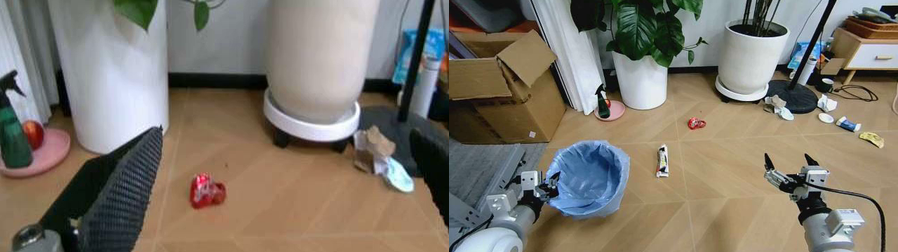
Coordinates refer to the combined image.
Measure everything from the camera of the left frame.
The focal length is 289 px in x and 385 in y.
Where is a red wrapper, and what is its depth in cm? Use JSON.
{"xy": [207, 191], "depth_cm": 86.6}
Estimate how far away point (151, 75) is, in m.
1.014
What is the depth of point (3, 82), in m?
0.865
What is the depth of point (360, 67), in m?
1.017
